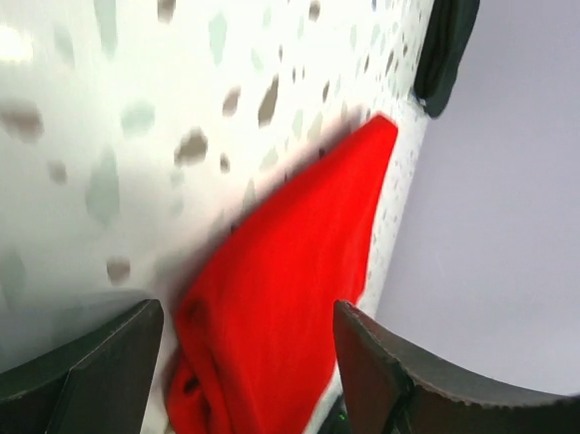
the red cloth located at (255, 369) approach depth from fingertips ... 5 mm
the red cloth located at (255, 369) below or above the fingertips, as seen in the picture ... below
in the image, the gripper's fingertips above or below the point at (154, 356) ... above
